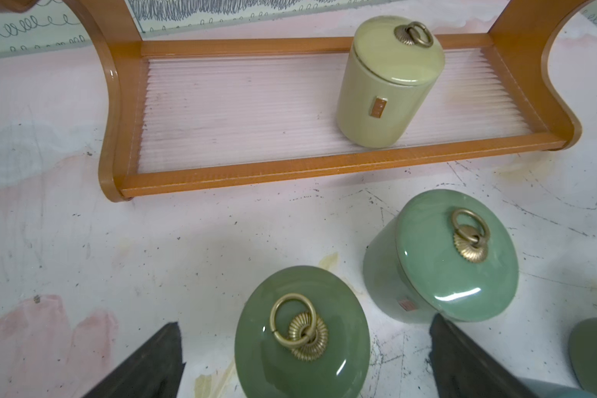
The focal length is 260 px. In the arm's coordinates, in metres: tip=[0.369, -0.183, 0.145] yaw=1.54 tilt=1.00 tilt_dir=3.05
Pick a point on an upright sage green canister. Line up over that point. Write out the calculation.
Upright sage green canister: pixel (301, 365)
Where the gripper would land: (301, 341)
Error right in the image ~ 0.000 m
Error up in the image ~ -0.010 m
Image right, in the arm's axes = (cos(yaw), sin(yaw)) = (cos(1.54), sin(1.54)) = (0.031, 1.000)
Image up, in the arm's axes = (-sin(yaw), cos(yaw)) = (-1.000, 0.031)
Move = error right * image right + error up * image up = 0.000 * (0.031, 1.000) + (-0.010) * (-1.000, 0.031) = (0.010, 0.000) m
Target = tip + move = (0.369, -0.183) + (0.010, 0.000) = (0.379, -0.183) m
Length of the move = sqrt(0.010**2 + 0.000**2) = 0.010 m
Lined up before the move (within 0.02 m)? 0.010 < 0.02, so yes
